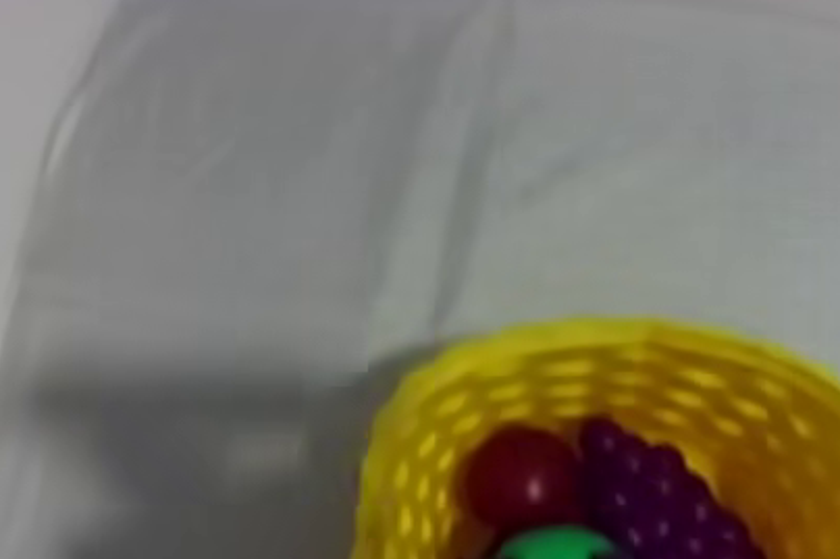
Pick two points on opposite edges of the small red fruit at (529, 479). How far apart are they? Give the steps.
Actual span ≈ 5.1 cm
Edge pixels: (459, 484), (579, 476)
Span in the image = √((579 - 459)² + (484 - 476)²) = 120 px
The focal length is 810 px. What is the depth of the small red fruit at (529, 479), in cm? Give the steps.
Distance from the camera = focal length · actual span / span in the image = 810 · 5.1 / 120 = 34.4 cm
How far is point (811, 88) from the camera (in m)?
0.436
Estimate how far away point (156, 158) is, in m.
0.432
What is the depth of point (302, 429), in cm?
38.7
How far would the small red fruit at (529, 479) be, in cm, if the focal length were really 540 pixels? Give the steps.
Distance from the camera = focal length · actual span / span in the image = 540 · 5.1 / 120 = 22.9 cm
